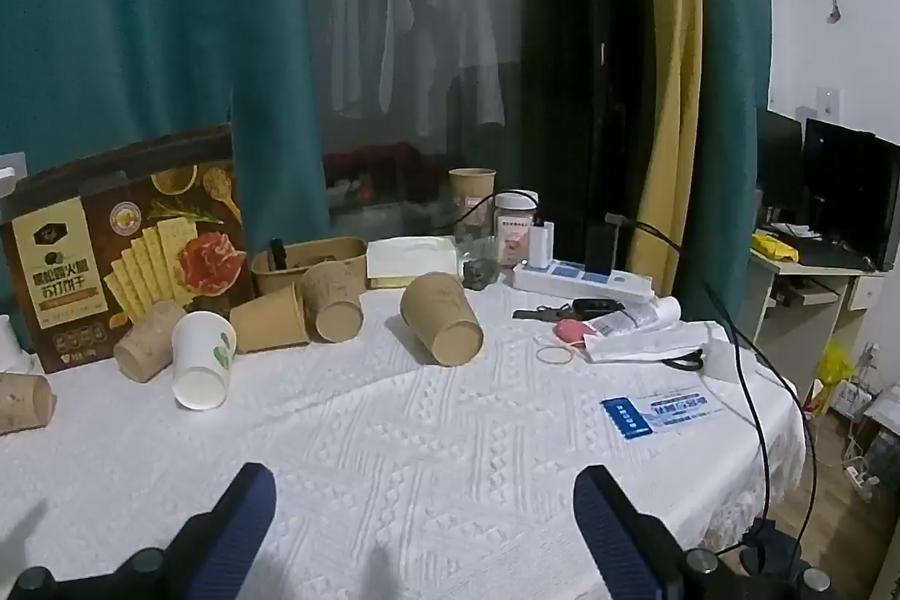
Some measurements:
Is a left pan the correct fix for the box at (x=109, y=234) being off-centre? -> Yes.
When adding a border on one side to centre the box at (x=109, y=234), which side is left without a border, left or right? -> Right.
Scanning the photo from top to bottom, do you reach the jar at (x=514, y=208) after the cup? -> No.
